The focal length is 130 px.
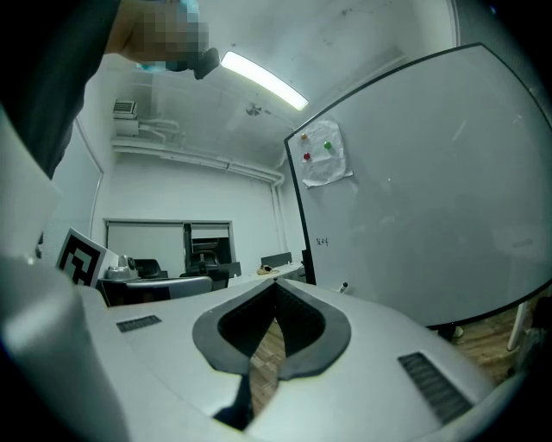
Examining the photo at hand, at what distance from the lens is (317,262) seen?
0.479 meters

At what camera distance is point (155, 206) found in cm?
160.8

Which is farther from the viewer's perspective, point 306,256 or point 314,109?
point 314,109

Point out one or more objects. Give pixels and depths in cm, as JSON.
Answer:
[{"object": "marker", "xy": [342, 286], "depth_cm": 35.4}]

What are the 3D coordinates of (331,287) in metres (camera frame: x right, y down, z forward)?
(0.204, 0.254, 0.430)

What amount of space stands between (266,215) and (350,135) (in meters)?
2.543

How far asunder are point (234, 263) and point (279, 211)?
1.577 m

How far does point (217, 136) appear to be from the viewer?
218.0 centimetres

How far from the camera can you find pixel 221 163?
86.22 inches

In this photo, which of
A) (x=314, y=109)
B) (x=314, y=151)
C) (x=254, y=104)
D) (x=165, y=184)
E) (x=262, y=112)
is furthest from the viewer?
(x=314, y=109)

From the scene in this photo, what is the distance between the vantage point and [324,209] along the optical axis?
46.5 cm

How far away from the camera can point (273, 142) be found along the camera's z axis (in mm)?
2738

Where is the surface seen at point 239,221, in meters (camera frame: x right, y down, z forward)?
(-0.718, 0.055, 2.460)

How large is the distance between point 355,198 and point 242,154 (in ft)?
9.667

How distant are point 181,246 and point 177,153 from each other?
59.43 inches

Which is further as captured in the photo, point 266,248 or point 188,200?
point 266,248

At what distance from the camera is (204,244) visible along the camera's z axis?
2.077 meters

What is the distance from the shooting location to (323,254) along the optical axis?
1.525 ft
